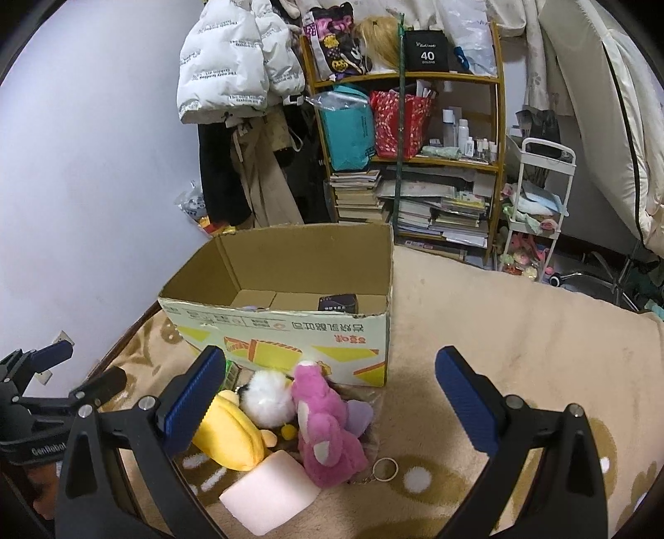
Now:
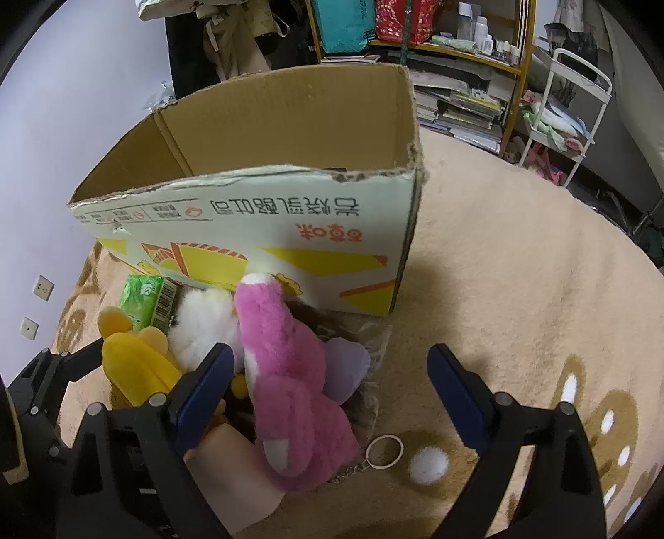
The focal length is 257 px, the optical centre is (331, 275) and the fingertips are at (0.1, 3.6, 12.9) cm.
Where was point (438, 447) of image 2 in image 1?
[422, 467]
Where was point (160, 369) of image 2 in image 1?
[238, 416]
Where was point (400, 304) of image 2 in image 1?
[391, 378]
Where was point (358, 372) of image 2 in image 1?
[366, 418]
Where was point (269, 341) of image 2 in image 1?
[316, 394]
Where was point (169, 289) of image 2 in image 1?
[234, 369]
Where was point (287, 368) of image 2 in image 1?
[326, 409]
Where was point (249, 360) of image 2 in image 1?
[302, 407]
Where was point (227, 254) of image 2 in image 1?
[290, 349]
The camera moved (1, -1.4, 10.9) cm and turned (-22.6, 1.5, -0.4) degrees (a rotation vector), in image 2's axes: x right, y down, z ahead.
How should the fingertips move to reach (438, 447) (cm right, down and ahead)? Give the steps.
Same point in image 1: (422, 467)
Lens distortion: too large to triangulate
Estimated depth: about 12.3 cm
Right of the camera: about 6.7 cm
Down from the camera: about 10.8 cm
From the fingertips = (right, down, depth) - fingertips = (6.7, 10.8, 12.3) - (0.1, 3.6, 12.9) = (6.6, 7.2, -0.6) cm
Between the fingers? no
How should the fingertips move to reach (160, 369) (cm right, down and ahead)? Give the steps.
Same point in image 1: (238, 416)
Lens distortion: too large to triangulate
Estimated depth: about 11.2 cm
Right of the camera: about -9.4 cm
Down from the camera: about 5.3 cm
From the fingertips = (right, down, depth) - fingertips = (-9.4, 5.3, 11.2) - (0.1, 3.6, 12.9) = (-9.5, 1.7, -1.7) cm
Between the fingers? no
